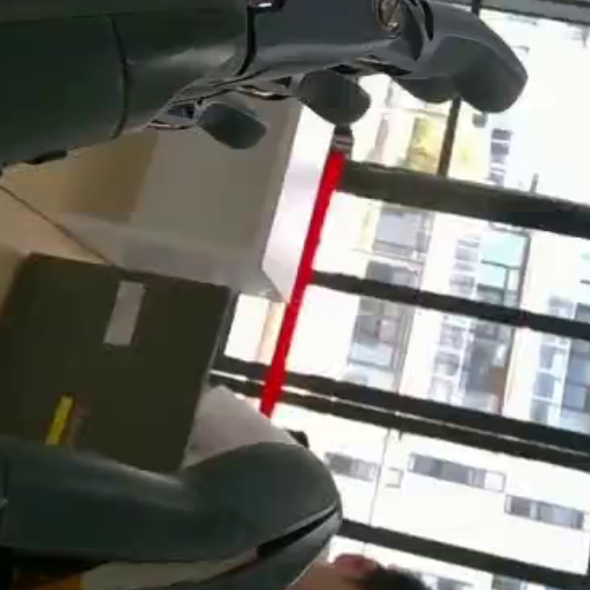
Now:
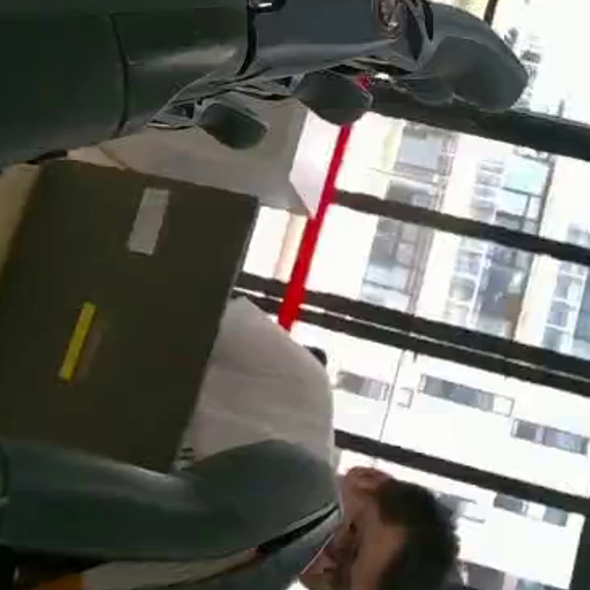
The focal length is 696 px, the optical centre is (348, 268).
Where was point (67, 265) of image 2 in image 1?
[44, 360]
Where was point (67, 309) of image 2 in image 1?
[44, 403]
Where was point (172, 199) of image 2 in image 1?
[147, 291]
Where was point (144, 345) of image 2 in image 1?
[121, 436]
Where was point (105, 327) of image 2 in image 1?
[82, 419]
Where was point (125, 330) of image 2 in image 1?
[102, 422]
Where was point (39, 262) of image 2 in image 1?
[17, 357]
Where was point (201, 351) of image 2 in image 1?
[177, 440]
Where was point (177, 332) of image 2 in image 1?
[153, 422]
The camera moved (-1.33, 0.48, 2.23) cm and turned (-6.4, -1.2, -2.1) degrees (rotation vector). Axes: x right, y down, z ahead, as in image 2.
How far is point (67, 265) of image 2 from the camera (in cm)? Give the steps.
In image 1: (44, 360)
Lens distortion: small
Without the rotation = (44, 360) rotated by (6.4, 1.2, 2.1) degrees = (62, 271)
Parallax in y = 271 - 265 = 6 px, too small to triangulate
Depth by eye ≈ 65.0 cm
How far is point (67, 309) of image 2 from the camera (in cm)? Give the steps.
In image 1: (44, 403)
Lens distortion: small
Without the rotation = (44, 403) rotated by (6.4, 1.2, 2.1) degrees = (62, 312)
Parallax in x = 62 - 67 = -5 px, too small to triangulate
Depth by eye ≈ 64.1 cm
